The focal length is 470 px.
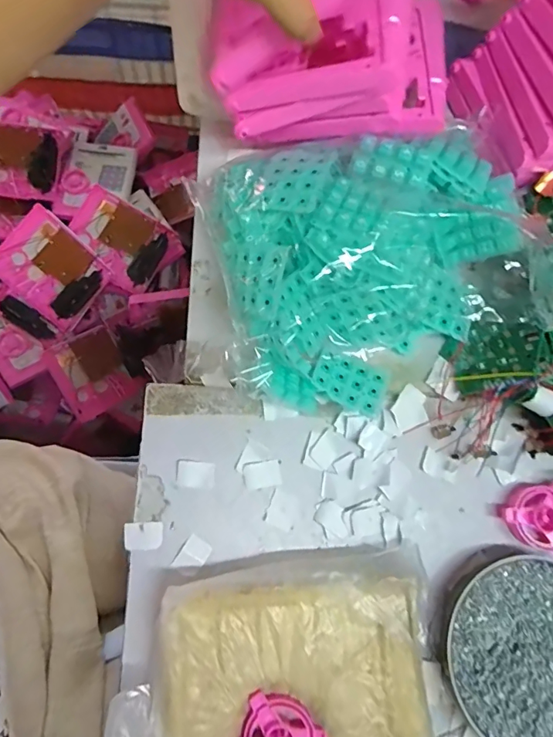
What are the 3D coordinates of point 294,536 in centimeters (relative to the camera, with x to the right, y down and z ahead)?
(1.3, 13.3, 37.6)

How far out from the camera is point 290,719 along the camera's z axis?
333 mm

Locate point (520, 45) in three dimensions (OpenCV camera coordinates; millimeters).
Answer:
(196, -262, 391)

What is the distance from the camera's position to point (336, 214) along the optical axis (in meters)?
0.344

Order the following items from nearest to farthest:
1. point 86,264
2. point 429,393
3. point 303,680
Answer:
point 303,680
point 429,393
point 86,264

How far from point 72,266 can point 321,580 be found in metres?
0.633

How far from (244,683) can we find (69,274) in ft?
2.119

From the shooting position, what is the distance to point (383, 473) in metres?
0.392

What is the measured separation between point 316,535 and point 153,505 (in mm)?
132

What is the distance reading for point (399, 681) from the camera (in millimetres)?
338

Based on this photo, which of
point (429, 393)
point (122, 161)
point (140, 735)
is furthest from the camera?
point (122, 161)

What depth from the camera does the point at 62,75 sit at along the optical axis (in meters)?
0.915

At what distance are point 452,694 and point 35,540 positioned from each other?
1.174 ft

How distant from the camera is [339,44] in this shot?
0.366m

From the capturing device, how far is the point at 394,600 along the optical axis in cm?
34.7

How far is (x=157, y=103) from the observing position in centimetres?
99.0

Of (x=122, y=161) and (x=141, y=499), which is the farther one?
(x=122, y=161)

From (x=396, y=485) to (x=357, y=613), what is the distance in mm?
102

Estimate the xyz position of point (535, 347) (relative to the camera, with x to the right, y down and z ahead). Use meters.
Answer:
(0.200, -0.017, 0.383)

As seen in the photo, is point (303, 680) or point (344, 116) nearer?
point (303, 680)

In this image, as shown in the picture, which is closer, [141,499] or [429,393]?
[141,499]

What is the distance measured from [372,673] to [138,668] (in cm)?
16.7

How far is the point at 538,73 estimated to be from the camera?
1.258 ft
